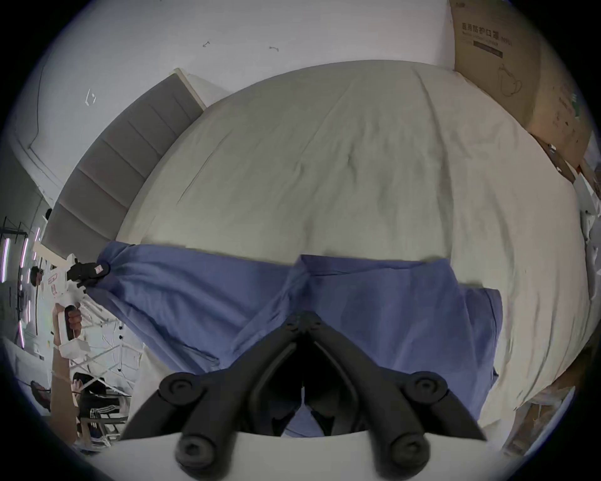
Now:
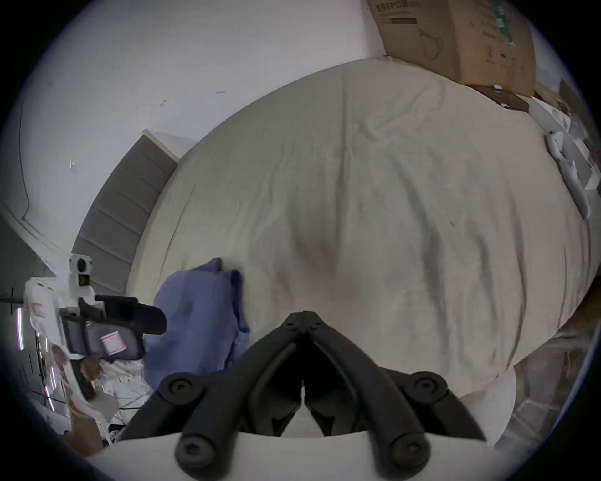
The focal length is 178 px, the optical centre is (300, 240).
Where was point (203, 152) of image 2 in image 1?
[240, 103]
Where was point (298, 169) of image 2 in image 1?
[388, 152]
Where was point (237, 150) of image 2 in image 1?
[292, 108]
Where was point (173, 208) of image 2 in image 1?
[193, 154]
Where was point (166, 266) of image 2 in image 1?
[173, 223]
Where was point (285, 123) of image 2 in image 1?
[358, 97]
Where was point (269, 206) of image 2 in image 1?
[350, 183]
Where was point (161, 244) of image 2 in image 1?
[169, 193]
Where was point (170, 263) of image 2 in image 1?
[179, 220]
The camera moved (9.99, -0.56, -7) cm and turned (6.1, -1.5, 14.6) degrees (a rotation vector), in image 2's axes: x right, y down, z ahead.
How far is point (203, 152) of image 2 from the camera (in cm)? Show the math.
Match in image 1: (240, 103)
Lens distortion: too large to triangulate
Depth by eye: about 68.8 cm
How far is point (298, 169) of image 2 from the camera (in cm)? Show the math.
Match in image 1: (388, 152)
Lens distortion: too large to triangulate
Depth by eye: about 29.1 cm
